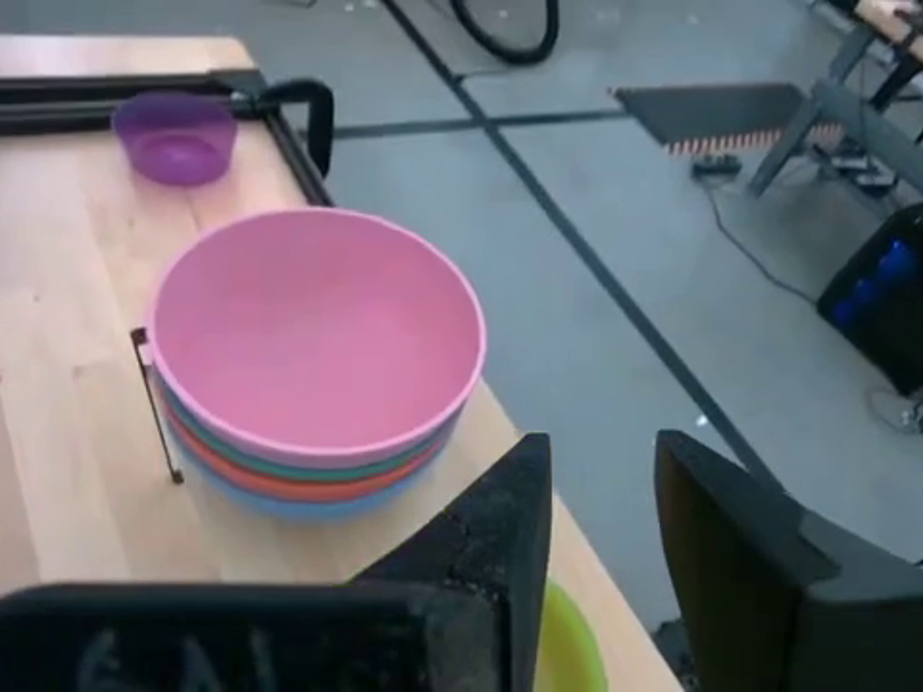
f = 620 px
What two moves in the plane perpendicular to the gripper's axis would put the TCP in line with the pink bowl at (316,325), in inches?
Left by 5.2 inches, down by 2.0 inches

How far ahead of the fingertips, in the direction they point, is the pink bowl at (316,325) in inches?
9.0 inches

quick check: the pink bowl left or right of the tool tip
Left

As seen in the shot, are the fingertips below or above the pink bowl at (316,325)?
Below

